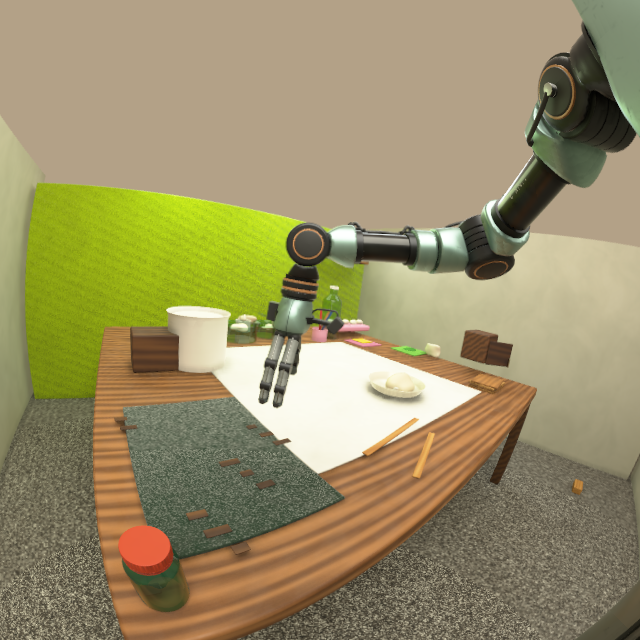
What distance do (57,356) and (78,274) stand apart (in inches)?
27.24

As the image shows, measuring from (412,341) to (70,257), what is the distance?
339.3cm

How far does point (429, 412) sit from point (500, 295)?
1912mm

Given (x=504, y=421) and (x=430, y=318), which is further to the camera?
(x=430, y=318)

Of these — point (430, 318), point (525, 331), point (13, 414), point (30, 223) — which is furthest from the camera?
point (430, 318)

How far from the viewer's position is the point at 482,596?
702mm

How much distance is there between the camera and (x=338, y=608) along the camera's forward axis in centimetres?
72.4

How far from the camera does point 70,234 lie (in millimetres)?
1594

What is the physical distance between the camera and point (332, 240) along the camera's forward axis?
431mm

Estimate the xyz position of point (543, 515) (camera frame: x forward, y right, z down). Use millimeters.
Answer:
(1137, 1386, 1212)

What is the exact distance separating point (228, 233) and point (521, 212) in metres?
2.492

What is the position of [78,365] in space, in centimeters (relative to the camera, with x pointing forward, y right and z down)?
(180.0, -198.1, 37.3)

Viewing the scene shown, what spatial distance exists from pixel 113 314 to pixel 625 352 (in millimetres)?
4177

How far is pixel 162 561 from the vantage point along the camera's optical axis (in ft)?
0.717

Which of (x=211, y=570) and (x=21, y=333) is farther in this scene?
(x=21, y=333)

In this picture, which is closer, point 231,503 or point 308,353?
point 231,503

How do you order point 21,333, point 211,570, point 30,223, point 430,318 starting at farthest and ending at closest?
point 430,318
point 21,333
point 30,223
point 211,570

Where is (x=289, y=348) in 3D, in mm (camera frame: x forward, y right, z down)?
(440, -46, 43)

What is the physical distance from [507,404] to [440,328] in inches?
69.11

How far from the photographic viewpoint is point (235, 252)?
254.6 centimetres

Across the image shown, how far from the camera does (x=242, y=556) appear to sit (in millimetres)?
363

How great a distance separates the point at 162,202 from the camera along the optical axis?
202.7 centimetres

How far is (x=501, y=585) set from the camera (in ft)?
2.410
